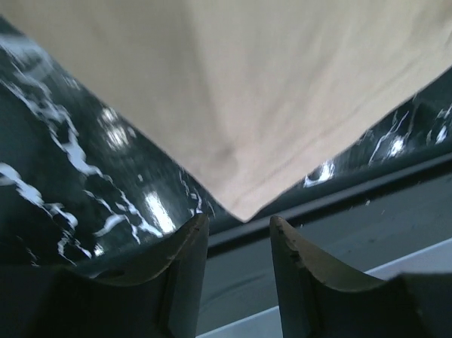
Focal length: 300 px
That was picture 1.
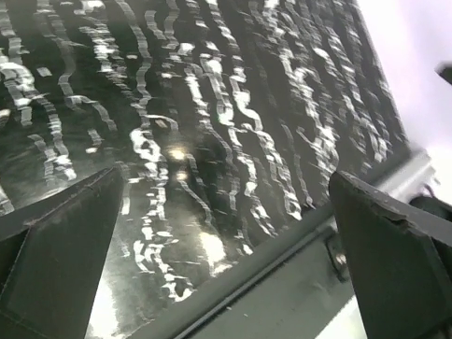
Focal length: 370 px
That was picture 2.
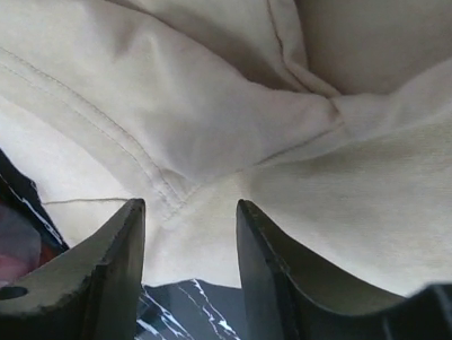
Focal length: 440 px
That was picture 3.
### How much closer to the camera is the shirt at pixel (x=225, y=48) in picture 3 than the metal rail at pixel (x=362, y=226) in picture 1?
13.5 cm

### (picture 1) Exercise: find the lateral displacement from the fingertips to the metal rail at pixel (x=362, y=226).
right: 11.2 cm

